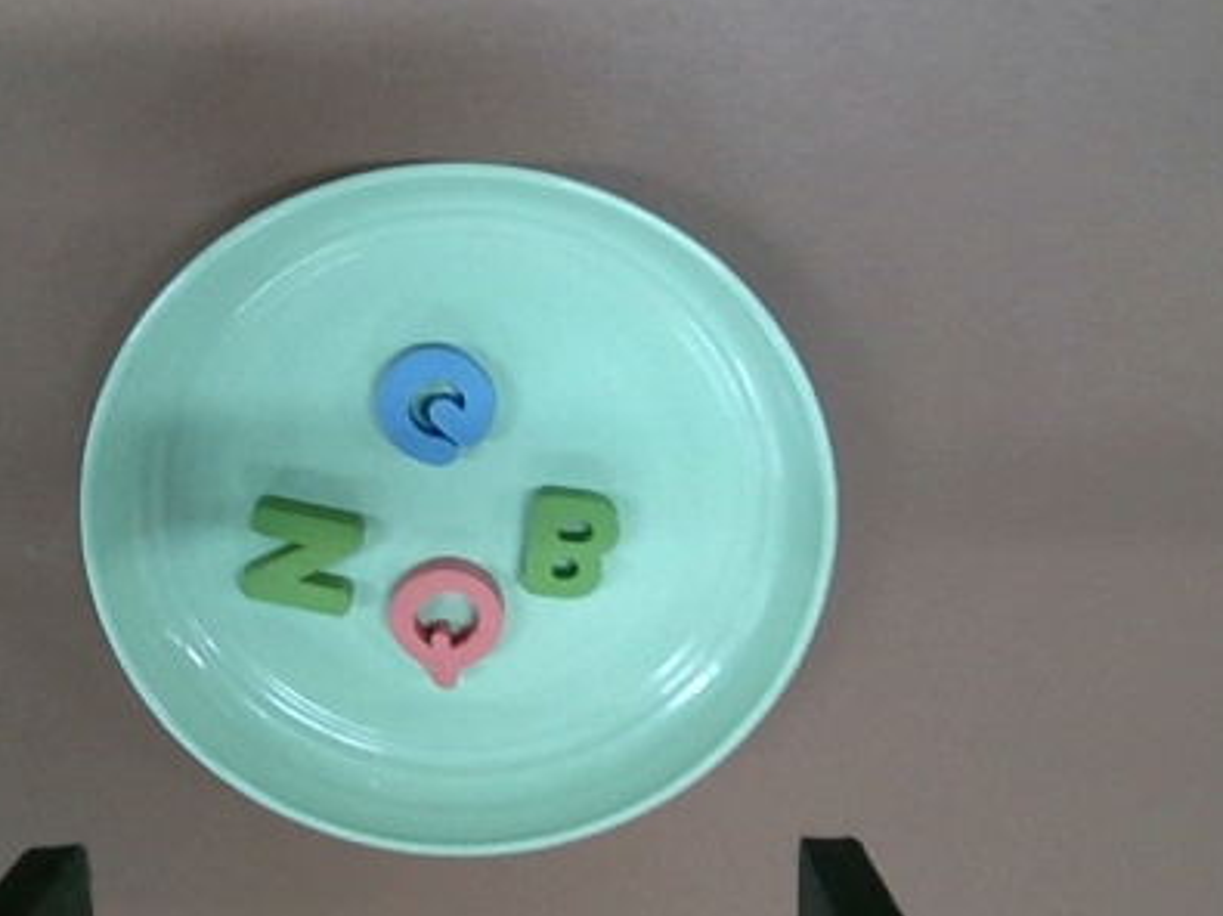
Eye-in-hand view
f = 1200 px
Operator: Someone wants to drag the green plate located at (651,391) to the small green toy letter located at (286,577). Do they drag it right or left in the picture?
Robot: Left.
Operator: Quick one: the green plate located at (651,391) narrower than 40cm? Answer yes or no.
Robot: Yes.
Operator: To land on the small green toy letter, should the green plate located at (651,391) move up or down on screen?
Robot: Down.
